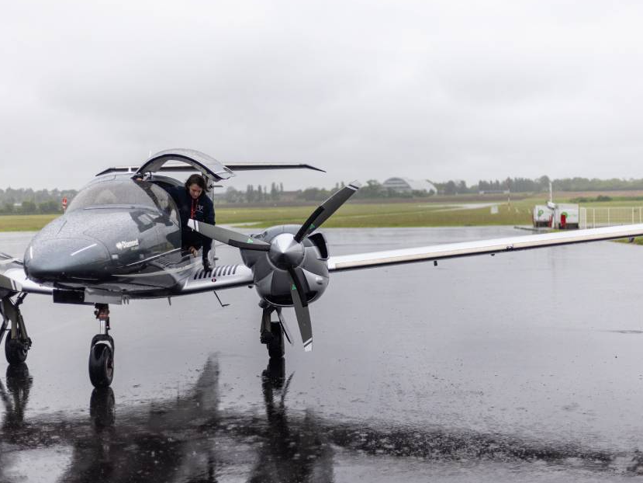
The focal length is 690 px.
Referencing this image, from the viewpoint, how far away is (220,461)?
20.8ft

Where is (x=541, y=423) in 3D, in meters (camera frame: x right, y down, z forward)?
(2.30, 1.90, 7.23)

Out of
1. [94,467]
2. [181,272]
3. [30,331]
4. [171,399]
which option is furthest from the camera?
[30,331]

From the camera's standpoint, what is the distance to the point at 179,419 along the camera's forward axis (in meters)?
7.72

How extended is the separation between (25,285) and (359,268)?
491cm

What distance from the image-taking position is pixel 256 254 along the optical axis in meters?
9.99

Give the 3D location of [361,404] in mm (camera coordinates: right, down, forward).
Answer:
(473, 1908, 8149)

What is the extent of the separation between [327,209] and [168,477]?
505 cm

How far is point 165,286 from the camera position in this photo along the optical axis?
983 centimetres

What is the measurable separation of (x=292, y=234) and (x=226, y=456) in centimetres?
392

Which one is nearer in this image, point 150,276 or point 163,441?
point 163,441

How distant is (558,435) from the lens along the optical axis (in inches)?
270

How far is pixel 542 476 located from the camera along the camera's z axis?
583 cm

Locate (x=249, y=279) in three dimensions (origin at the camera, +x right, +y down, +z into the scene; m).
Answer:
(-1.04, 0.55, 9.99)

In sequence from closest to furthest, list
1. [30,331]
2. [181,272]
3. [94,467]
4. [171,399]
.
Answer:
[94,467]
[171,399]
[181,272]
[30,331]

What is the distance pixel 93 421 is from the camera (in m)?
7.68

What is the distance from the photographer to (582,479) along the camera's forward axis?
226 inches

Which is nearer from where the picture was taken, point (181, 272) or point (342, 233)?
point (181, 272)

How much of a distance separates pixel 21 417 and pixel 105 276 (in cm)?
183

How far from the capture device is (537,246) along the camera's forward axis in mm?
10575

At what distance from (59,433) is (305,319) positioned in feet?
11.6

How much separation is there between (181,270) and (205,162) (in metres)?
1.62

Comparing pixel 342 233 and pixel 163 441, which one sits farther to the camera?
pixel 342 233
